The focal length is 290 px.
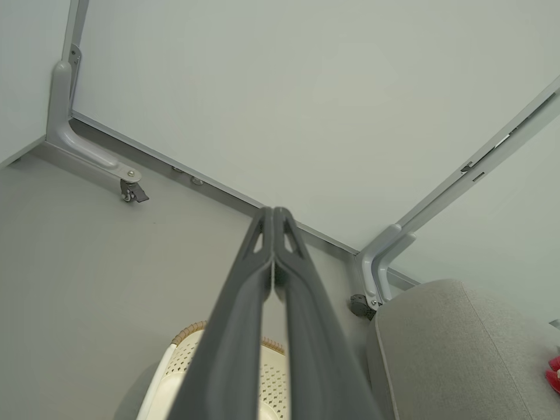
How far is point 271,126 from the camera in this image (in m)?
0.70

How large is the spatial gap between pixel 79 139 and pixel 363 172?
2.281 feet

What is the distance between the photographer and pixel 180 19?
55.1cm

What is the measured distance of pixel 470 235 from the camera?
92.9cm

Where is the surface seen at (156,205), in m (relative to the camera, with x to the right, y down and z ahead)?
(-0.317, -0.011, 0.720)

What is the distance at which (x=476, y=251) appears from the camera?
97.0 centimetres

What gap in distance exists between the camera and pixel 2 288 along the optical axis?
0.43m

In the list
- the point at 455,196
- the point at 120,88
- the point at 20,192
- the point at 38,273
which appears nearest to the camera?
the point at 38,273

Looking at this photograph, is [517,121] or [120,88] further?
[517,121]

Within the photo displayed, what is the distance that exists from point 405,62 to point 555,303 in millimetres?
1198

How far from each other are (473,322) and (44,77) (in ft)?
2.97

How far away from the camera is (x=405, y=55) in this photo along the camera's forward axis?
60.6cm

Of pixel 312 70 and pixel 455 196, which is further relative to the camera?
pixel 455 196

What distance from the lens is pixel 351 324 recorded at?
827 millimetres

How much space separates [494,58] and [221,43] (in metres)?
0.59

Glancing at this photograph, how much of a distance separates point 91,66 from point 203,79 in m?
0.25

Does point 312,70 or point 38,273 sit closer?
point 38,273

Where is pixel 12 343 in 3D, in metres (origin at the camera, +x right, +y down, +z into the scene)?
(-0.401, 0.202, 0.394)

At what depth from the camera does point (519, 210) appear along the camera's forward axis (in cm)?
86.4

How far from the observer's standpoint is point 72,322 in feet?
1.50

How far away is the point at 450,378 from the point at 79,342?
24.83 inches

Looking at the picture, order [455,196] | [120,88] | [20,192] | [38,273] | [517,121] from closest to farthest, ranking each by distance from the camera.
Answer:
[38,273]
[20,192]
[120,88]
[517,121]
[455,196]

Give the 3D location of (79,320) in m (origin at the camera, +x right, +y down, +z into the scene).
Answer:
(-0.341, 0.190, 0.465)
